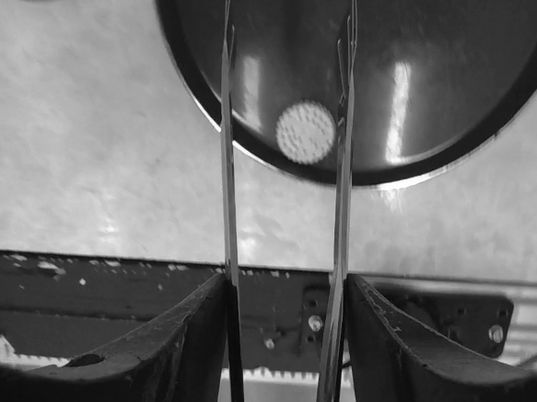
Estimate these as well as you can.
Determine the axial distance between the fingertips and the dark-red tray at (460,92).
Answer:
About 20.4cm
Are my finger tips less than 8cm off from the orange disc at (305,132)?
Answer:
No
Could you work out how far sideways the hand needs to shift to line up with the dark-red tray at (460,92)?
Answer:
13.4cm right
